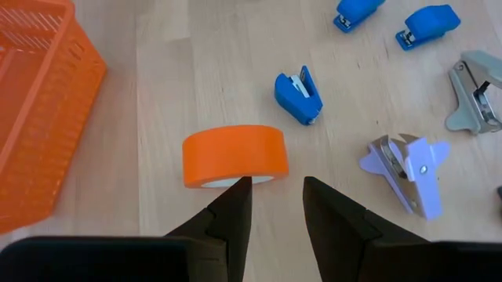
**Question:** Were the lilac staple remover near 410,166 swapped with the orange tape roll near 234,157, would the lilac staple remover near 410,166 move toward the right side of the frame?
**Answer:** No.

**Question:** Say the lilac staple remover near 410,166 is blown leftward. Does it drift toward the middle or the edge of the image?
**Answer:** The middle.

